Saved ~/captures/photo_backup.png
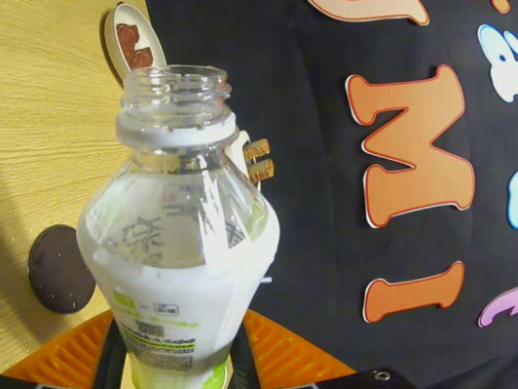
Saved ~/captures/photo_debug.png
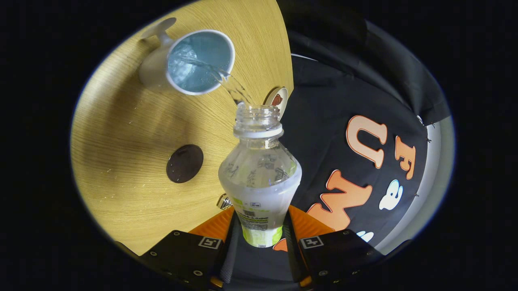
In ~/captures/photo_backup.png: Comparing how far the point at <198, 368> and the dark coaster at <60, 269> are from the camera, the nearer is the point at <198, 368>.
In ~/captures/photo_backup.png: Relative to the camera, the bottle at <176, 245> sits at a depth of three inches.
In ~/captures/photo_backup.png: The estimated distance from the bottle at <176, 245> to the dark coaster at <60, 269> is ten inches.
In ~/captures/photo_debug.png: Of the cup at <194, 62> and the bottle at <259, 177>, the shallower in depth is the bottle.
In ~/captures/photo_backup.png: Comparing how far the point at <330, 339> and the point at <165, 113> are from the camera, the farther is the point at <330, 339>.
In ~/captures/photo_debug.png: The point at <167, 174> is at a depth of nine inches.
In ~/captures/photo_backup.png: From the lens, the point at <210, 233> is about three inches away.
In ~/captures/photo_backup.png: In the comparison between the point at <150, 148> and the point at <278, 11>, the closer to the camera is the point at <150, 148>.
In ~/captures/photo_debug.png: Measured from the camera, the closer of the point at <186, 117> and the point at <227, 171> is the point at <227, 171>.
